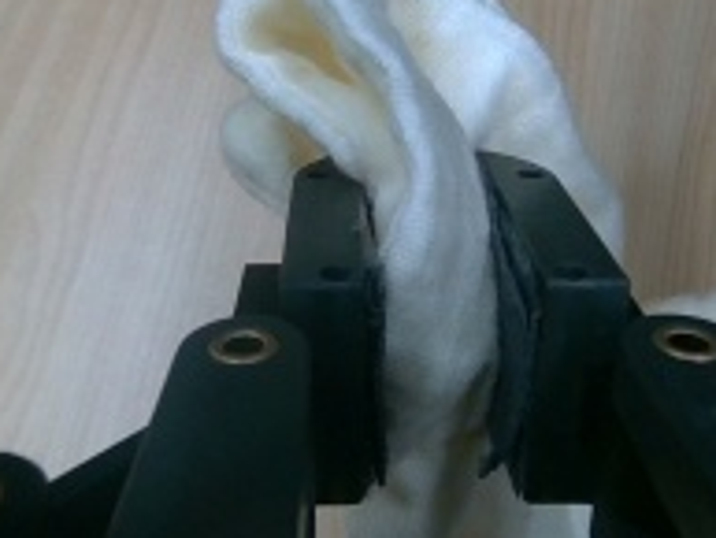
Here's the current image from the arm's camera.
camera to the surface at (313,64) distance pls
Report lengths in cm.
10.2 centimetres
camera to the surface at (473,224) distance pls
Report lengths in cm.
9.4 centimetres
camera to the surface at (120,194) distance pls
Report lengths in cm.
28.2 centimetres
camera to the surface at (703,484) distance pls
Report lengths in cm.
5.9 centimetres
